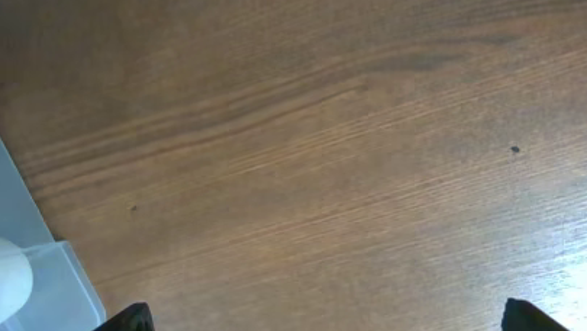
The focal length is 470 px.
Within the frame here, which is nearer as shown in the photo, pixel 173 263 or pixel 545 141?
pixel 545 141

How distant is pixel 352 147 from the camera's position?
0.313 meters

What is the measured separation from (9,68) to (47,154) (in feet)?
0.221

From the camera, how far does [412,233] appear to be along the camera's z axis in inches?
12.27

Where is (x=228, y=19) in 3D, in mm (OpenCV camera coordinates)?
(-43, -99, 319)

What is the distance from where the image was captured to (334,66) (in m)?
0.311

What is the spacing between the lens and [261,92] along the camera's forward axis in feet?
1.048

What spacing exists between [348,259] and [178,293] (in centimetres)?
12.3

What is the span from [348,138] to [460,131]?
73mm

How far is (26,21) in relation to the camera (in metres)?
0.341

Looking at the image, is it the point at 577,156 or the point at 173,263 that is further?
the point at 173,263

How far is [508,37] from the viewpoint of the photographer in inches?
11.53

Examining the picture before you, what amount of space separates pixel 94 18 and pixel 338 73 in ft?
0.575

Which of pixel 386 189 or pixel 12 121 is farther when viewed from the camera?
pixel 12 121

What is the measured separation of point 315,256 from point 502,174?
135 mm

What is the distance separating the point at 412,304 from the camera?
0.315 metres

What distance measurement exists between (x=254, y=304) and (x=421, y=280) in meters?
0.116

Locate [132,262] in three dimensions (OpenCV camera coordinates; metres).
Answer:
(-0.114, 0.069, 0.343)

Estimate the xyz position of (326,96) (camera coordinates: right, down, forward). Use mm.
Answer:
(23, -46, 313)

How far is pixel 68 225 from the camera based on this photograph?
348 mm

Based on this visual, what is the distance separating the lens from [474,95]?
0.299 meters
